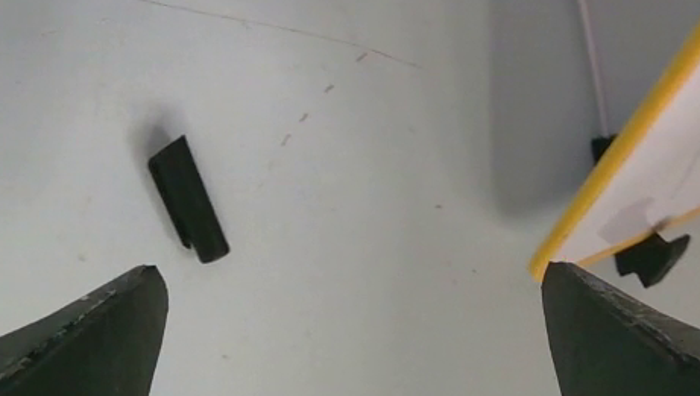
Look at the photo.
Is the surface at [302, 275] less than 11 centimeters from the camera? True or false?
False.
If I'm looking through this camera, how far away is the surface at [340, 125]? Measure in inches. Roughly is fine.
10 inches.
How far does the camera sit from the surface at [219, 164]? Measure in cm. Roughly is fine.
23 centimeters.
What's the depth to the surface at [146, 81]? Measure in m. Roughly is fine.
0.22 meters.
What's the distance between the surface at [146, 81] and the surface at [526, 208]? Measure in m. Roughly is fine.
0.17 meters.
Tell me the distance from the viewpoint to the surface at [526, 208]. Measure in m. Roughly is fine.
0.30 meters.
